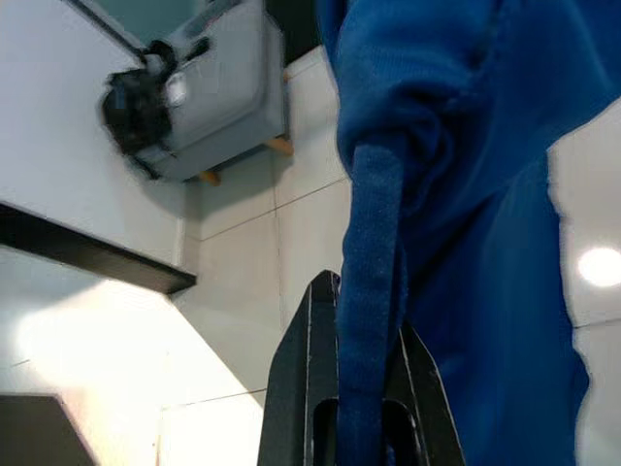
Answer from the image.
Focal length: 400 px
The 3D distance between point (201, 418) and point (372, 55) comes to 111.0cm.
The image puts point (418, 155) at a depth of 7.8cm.
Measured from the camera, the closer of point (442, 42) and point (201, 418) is point (442, 42).
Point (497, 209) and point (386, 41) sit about 6.0cm from each other.
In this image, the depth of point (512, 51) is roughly 8.0cm.
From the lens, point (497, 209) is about 11.2cm away.
